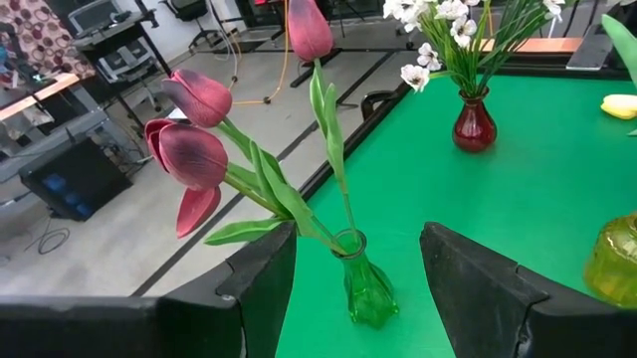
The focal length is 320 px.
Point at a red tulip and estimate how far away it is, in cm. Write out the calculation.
Location: (202, 97)
Edges: (175, 72), (222, 119)
Size in the image = sqrt((222 - 175)^2 + (119 - 72)^2) = 66 px
Actual size ≈ 4.2 cm
Distance from the camera = focal length * actual size / size in the image = 320 * 4.2 / 66 = 20.4 cm
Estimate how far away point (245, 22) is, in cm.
425.7
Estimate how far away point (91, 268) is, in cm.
188.5
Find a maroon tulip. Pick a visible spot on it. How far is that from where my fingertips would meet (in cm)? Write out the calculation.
Where the fingertips would meet: pixel (351, 238), depth ≈ 11.0 cm
Maroon tulip: pixel (186, 149), depth ≈ 15.4 cm
Forward = object depth - fingertip depth = 15.4 - 11.0 = 4.4 cm
Right of the fingertips ≈ -7.5 cm
Down from the fingertips ≈ -3.5 cm
Straight-line distance = sqrt(forward^2 + right^2 + down^2) = sqrt(4.4^2 + (-7.5)^2 + (-3.5)^2) = 9.4 cm
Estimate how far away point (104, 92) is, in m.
3.001
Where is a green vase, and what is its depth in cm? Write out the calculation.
Location: (372, 306)
Edges: (344, 284), (383, 273)
Size in the image = sqrt((383 - 344)^2 + (284 - 273)^2) = 41 px
Actual size ≈ 4.5 cm
Distance from the camera = focal length * actual size / size in the image = 320 * 4.5 / 41 = 35.1 cm
